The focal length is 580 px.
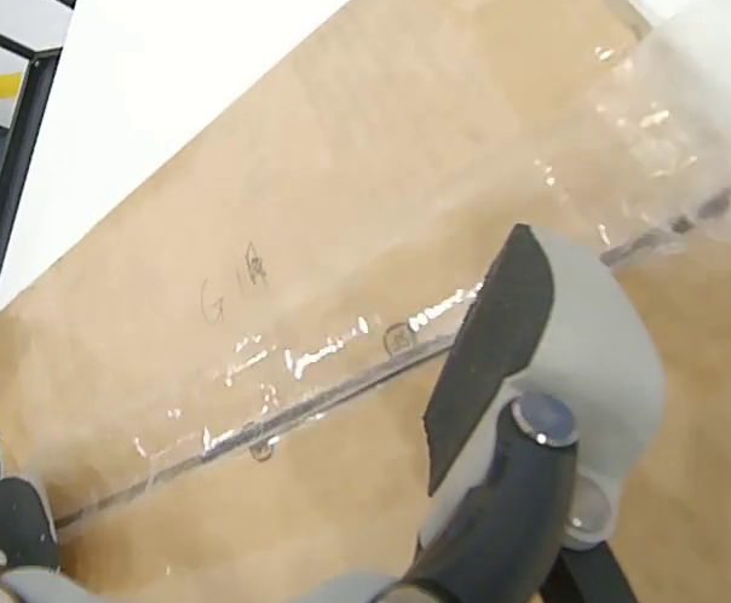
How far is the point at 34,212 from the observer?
563 millimetres

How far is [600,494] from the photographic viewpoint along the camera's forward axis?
9.1 cm

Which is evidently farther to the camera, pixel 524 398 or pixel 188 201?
pixel 188 201

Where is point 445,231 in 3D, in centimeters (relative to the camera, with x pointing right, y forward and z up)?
(2.1, 17.1, 1.7)

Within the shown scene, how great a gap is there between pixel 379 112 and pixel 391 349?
0.07 metres

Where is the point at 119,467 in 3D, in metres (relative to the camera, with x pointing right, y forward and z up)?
(-0.096, 0.224, -0.068)

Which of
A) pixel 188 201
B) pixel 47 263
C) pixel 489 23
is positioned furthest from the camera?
pixel 47 263

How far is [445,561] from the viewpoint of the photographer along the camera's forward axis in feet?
0.24

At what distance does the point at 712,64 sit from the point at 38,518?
354 millimetres

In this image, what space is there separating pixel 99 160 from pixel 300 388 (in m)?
0.43

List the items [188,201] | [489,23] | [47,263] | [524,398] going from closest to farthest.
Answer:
[524,398] < [489,23] < [188,201] < [47,263]

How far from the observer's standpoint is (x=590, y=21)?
15.6cm

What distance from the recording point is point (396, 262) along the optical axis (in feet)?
0.58

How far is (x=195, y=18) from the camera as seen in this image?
0.48m

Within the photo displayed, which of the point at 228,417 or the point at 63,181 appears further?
the point at 63,181

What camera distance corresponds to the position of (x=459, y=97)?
0.17 meters

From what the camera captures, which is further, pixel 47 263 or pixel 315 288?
pixel 47 263

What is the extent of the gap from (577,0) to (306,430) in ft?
0.47

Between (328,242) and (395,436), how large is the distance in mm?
59

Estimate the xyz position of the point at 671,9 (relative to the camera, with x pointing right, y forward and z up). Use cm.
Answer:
(14.9, 30.0, 13.9)

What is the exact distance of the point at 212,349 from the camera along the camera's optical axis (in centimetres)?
20.9

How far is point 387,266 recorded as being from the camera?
17.9 centimetres

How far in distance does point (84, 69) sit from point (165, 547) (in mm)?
525
